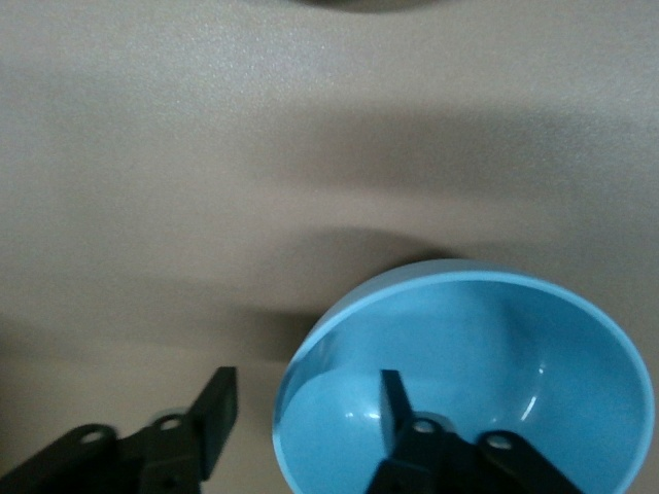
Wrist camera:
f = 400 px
Operator: Please give the three-axis offset from the jaws to the blue bowl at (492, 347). Answer in millimeters. A rough figure will do. Don't use digits.
Robot: right by eighty-six millimetres, up by fifteen millimetres, forward by twenty-six millimetres
